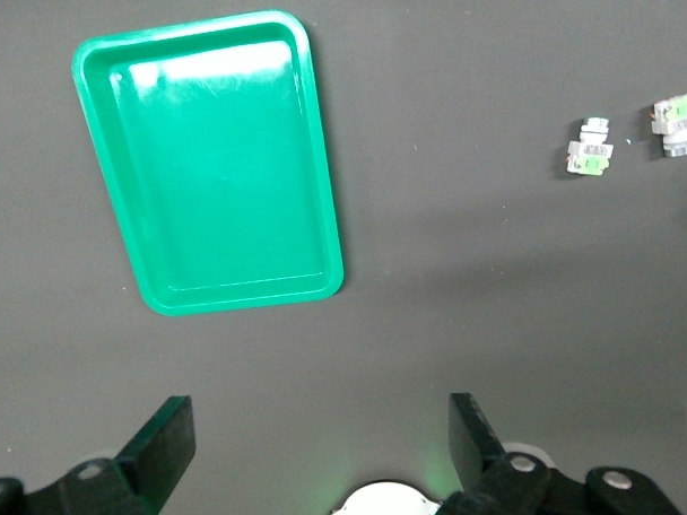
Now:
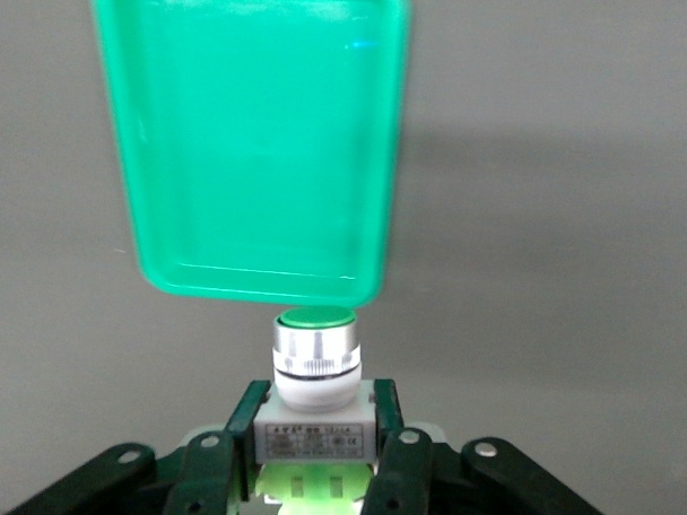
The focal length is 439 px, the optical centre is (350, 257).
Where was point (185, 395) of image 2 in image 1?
[200, 419]
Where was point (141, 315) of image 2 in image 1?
[150, 345]
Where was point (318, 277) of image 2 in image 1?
[292, 279]
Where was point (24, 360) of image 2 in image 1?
[56, 409]
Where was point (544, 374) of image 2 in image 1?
[521, 337]
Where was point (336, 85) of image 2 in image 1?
[271, 111]
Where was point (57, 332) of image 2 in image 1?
[80, 375]
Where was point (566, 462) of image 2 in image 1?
[574, 428]
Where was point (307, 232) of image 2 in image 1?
[275, 239]
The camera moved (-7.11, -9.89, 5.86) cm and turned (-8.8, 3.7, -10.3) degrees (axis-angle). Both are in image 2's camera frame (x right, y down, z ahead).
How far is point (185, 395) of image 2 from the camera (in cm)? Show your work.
Same point in image 1: (200, 419)
Lens distortion: small
Without the rotation = (200, 419) rotated by (8.8, -3.7, 10.3) degrees = (154, 318)
Disparity in y = 318 - 395 = -77 px
Pixels from centre = 318 - 257 = 61 px
Depth = (focal length × move down - pixels from centre × move ahead) / disparity = (439 × (-9.89) - 61 × 5.86) / (-77) = (-4341.71 - 357.46) / (-77) = -4699.17 / (-77) = 61.0 cm
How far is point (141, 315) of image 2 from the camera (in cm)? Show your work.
Same point in image 1: (150, 345)
Lens distortion: small
Without the rotation = (150, 345) rotated by (8.8, -3.7, 10.3) degrees = (111, 238)
Disparity in y = 238 - 315 = -77 px
Pixels from centre = 238 - 257 = -19 px
Depth = (focal length × move down - pixels from centre × move ahead) / disparity = (439 × (-9.89) - (-19) × 5.86) / (-77) = (-4341.71 - (-111.34)) / (-77) = -4230.37 / (-77) = 54.9 cm
